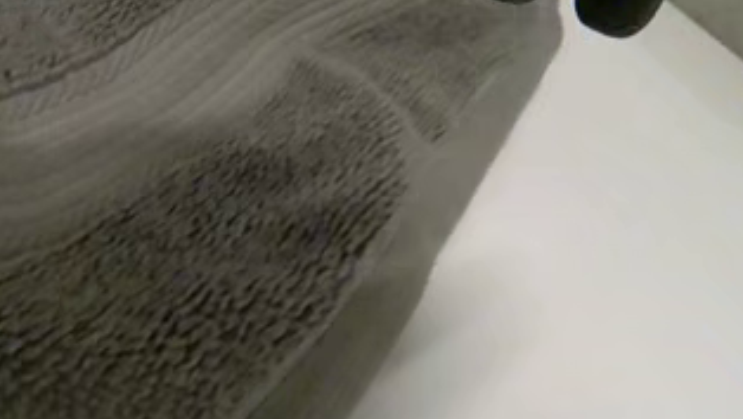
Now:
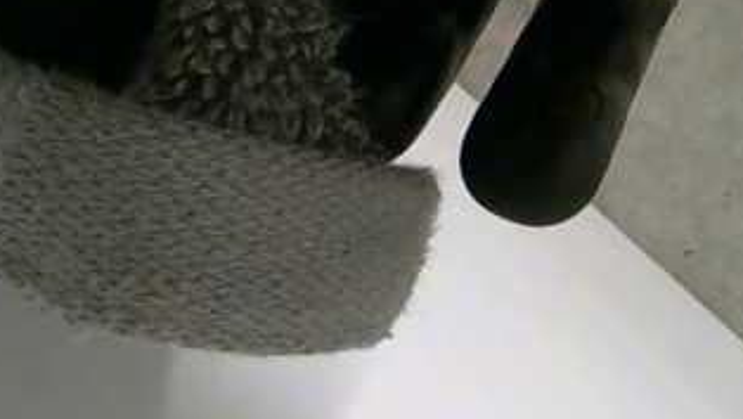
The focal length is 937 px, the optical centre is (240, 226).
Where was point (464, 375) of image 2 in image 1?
out of view
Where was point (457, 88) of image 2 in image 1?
out of view
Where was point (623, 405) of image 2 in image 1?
out of view
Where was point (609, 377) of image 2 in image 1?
out of view
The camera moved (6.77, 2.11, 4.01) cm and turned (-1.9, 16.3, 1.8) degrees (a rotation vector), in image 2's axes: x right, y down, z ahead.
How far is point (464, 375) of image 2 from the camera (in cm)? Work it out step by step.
Match in image 1: out of view, so can't triangulate
Depth ≈ 31.5 cm
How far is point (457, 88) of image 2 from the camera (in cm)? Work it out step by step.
Match in image 1: out of view, so can't triangulate
Depth ≈ 62.4 cm
